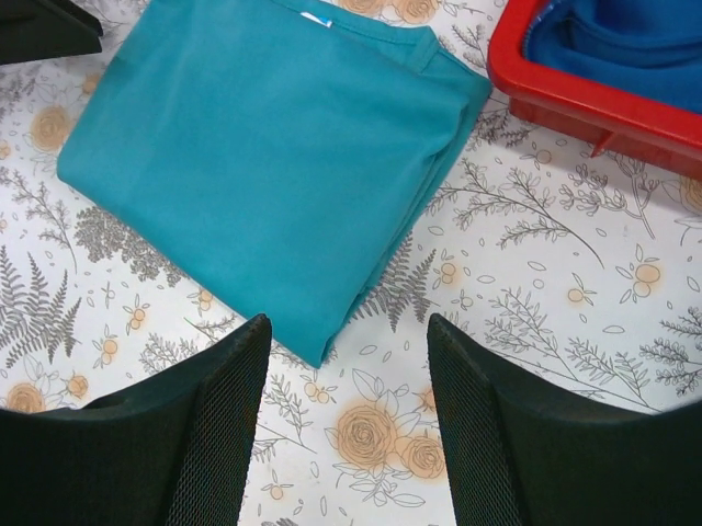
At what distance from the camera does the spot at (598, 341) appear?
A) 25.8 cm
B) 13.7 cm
A)
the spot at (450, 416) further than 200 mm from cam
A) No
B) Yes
A)
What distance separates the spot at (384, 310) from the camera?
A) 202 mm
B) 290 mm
B)
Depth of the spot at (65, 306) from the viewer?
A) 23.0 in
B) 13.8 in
B)
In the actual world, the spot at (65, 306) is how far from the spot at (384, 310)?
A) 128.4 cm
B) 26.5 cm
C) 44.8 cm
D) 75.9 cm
B)
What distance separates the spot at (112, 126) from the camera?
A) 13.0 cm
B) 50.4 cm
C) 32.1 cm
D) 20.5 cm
C)
